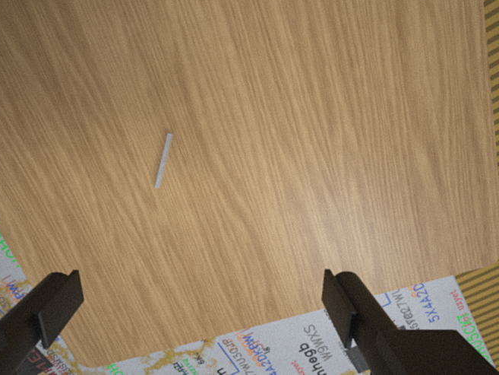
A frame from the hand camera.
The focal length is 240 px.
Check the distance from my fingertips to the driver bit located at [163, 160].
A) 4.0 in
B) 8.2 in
A)
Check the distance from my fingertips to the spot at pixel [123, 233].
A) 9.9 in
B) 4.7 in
B)
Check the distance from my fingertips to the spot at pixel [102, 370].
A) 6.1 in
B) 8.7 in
B)
